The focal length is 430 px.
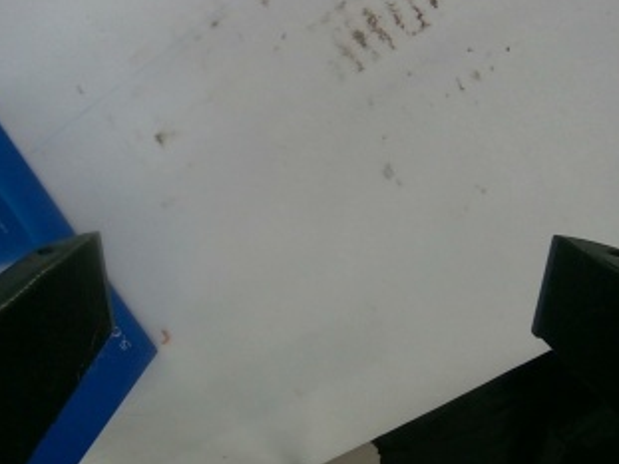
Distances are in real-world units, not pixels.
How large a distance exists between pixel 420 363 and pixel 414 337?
0.02m

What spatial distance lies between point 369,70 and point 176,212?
0.15m

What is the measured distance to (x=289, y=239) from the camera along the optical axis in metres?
0.28

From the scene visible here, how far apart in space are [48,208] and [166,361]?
0.429ft

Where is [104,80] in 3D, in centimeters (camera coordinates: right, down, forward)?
(-12.7, -9.4, 25.9)

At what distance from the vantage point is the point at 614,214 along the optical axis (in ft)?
0.92

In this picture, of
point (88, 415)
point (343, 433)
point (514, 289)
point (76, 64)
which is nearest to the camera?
point (88, 415)

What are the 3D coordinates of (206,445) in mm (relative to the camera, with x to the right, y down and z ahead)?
(-78, 159, 317)

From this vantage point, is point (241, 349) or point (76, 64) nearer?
point (76, 64)

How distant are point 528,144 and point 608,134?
0.05 meters

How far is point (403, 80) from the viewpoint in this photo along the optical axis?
26.2 centimetres

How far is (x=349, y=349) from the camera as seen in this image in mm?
300

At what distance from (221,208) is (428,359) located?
0.17 meters

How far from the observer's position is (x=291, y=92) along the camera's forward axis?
10.32 inches

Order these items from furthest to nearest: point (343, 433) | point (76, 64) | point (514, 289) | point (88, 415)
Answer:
point (343, 433), point (514, 289), point (76, 64), point (88, 415)

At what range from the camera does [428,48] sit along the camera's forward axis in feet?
0.85

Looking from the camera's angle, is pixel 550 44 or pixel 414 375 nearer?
pixel 550 44

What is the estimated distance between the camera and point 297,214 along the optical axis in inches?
10.98

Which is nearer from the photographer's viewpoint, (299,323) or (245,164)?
(245,164)

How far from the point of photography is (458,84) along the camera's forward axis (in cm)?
26.3

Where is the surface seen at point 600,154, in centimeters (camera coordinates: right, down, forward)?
(17.5, -4.7, 27.3)

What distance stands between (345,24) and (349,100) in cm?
4.3

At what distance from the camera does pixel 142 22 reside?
252 mm
